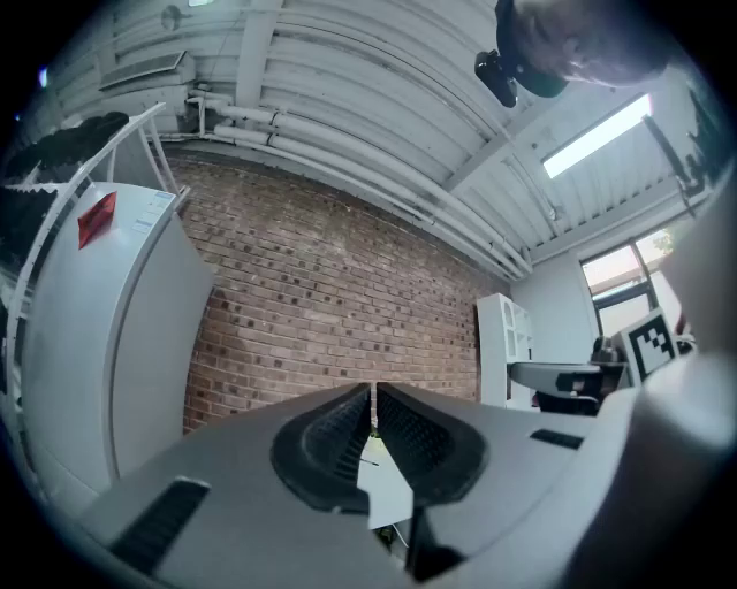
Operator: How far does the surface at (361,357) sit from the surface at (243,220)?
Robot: ~115.9 cm
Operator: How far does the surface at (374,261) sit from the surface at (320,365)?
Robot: ~81.0 cm
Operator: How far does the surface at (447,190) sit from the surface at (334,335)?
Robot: ~165.0 cm
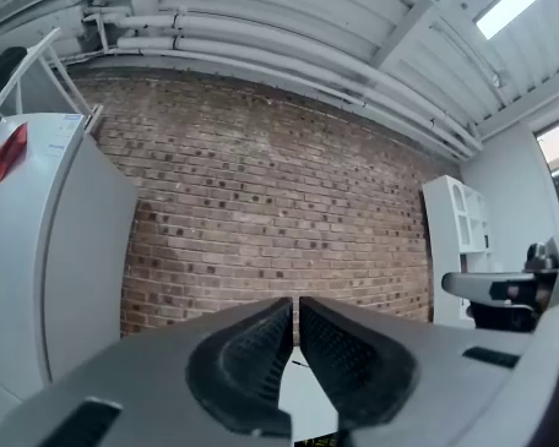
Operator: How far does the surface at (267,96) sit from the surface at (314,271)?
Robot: ~132.1 cm
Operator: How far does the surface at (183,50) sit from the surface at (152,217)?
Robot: ~116.4 cm
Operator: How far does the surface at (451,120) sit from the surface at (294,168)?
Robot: ~178.5 cm
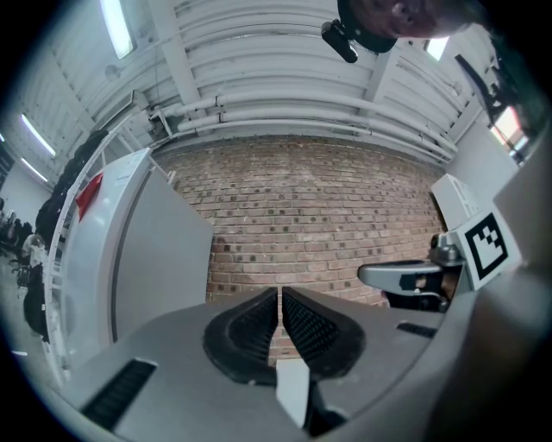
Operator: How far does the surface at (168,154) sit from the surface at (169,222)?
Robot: ~147.7 cm
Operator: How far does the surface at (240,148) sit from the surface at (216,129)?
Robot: ~54.1 cm
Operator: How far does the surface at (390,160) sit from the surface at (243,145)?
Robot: ~161.6 cm
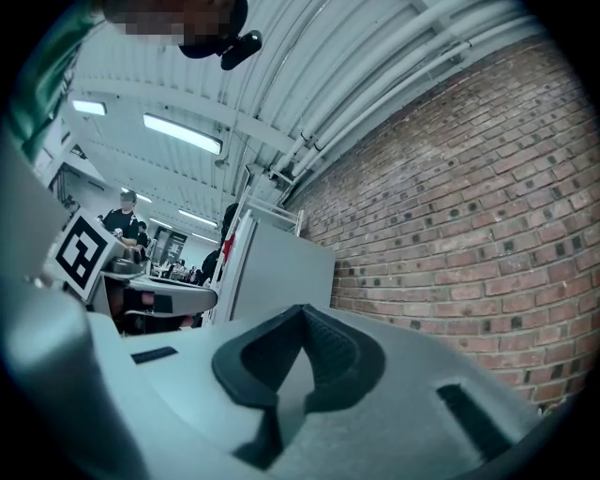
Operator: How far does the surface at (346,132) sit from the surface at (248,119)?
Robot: ~117.0 cm
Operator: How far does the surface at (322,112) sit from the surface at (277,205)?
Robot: ~161.6 cm
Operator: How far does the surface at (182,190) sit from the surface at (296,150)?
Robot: ~347.5 cm
